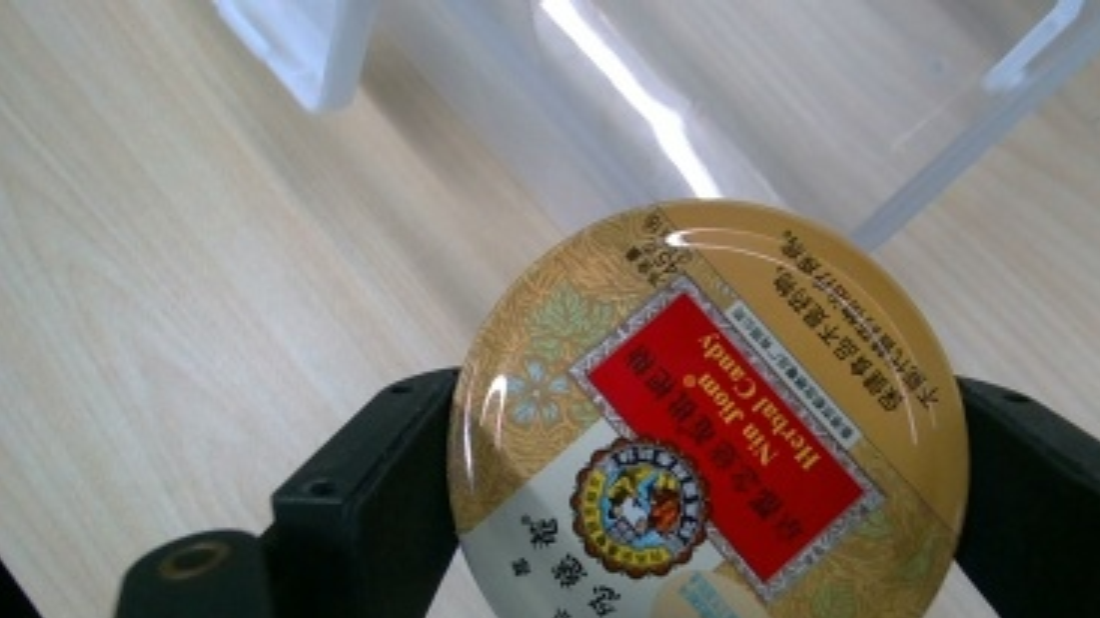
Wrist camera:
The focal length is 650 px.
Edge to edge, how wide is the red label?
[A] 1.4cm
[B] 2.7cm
[A] 1.4cm
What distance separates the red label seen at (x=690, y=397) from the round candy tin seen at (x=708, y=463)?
0.8cm
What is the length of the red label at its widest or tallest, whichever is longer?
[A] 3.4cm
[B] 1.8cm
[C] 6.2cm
[A] 3.4cm
